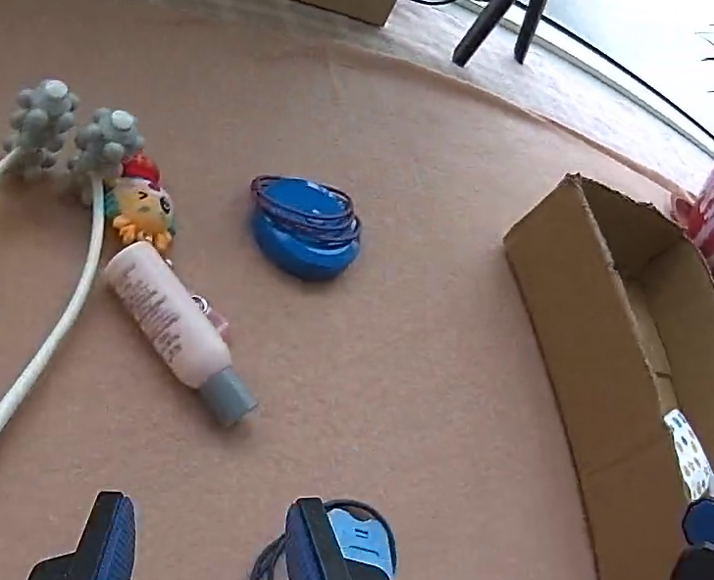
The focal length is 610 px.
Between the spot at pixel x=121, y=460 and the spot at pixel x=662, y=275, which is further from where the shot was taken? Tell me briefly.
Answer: It would be the spot at pixel x=662, y=275.
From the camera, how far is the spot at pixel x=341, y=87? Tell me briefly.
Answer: Maybe 363 millimeters.
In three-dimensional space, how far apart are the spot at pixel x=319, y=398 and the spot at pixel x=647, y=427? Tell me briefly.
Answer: They're about 159 millimeters apart.
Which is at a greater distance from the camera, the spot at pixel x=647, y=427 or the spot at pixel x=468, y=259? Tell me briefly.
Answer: My answer is the spot at pixel x=468, y=259.
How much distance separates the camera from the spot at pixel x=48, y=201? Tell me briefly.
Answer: Around 213 millimeters.
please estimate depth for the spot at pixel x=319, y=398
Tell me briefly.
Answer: Maybe 232 millimeters.
